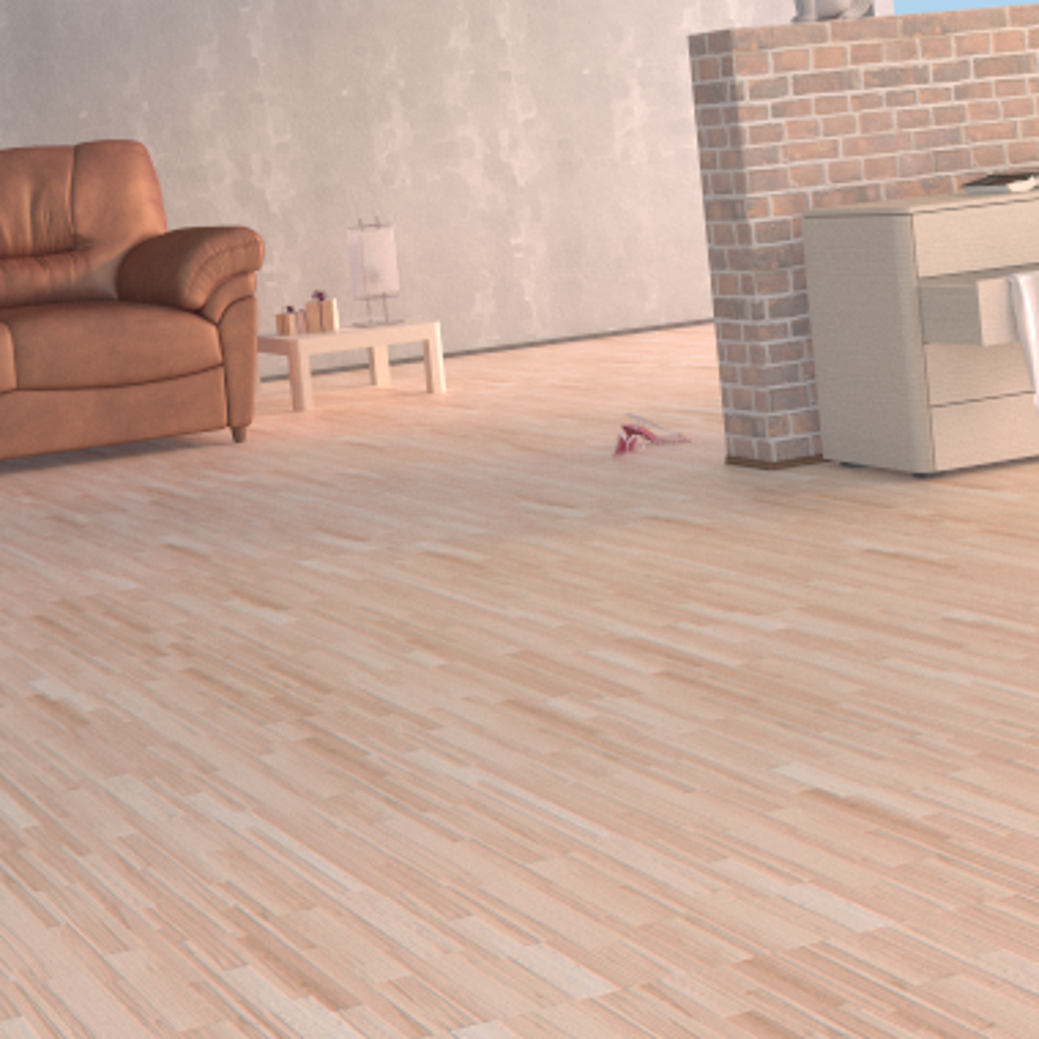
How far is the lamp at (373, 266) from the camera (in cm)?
841.7
